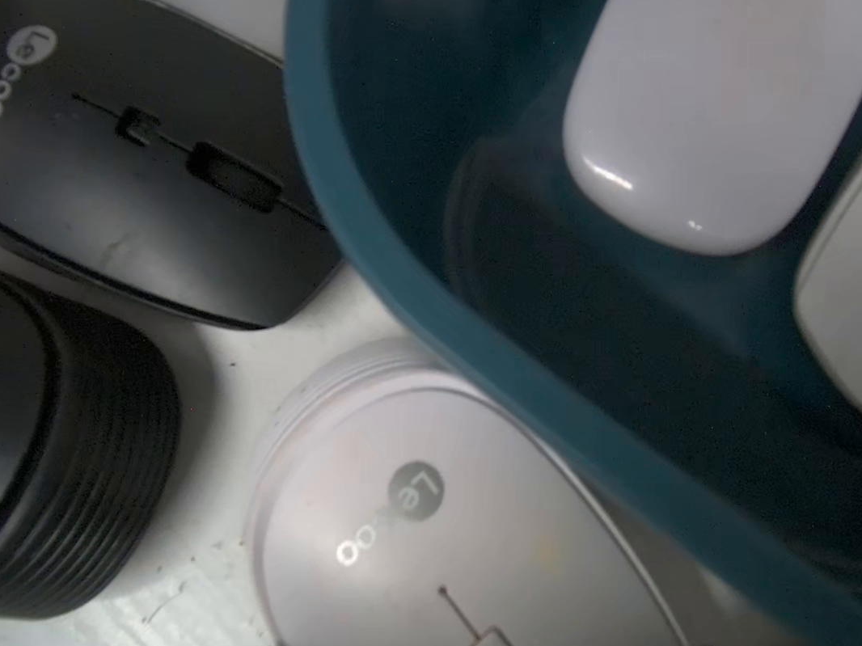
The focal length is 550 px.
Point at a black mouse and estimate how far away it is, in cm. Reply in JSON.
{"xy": [103, 122], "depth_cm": 10.6}
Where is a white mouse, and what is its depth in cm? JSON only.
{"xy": [750, 11], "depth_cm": 11.1}
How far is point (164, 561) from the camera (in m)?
0.12
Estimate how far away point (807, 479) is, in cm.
11.5
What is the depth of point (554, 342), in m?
0.12
